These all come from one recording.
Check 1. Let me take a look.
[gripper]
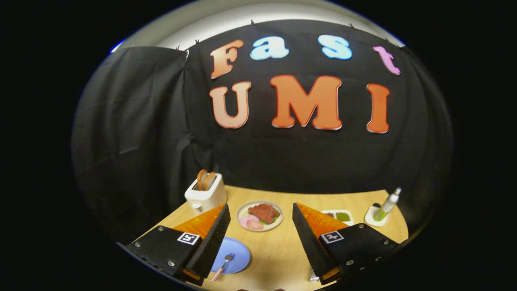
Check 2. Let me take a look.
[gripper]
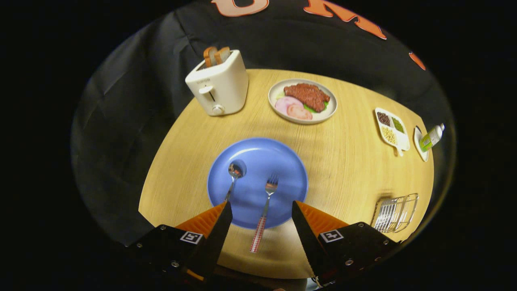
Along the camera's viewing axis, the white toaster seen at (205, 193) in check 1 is 43.8 centimetres out.
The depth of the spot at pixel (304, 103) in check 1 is 57.3 centimetres.
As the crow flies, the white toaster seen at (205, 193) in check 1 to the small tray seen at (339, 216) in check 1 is 55.1 centimetres.
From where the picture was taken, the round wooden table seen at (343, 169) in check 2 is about 25.3 centimetres away.
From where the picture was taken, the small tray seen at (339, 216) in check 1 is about 42.2 centimetres away.
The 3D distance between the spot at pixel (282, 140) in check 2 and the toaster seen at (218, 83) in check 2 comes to 21.7 centimetres.
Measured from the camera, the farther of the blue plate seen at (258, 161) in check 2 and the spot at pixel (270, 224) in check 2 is the blue plate seen at (258, 161) in check 2.
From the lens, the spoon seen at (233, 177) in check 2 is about 27.1 centimetres away.
